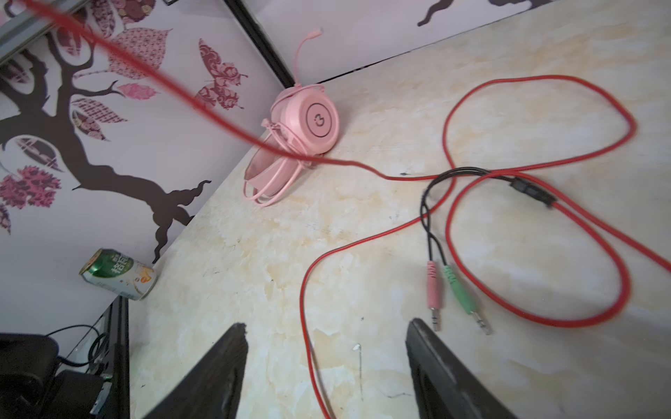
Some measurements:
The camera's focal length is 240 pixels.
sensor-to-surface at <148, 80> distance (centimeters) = 59
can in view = True.
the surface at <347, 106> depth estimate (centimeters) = 49
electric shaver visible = False.
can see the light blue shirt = False.
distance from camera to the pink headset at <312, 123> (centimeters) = 38
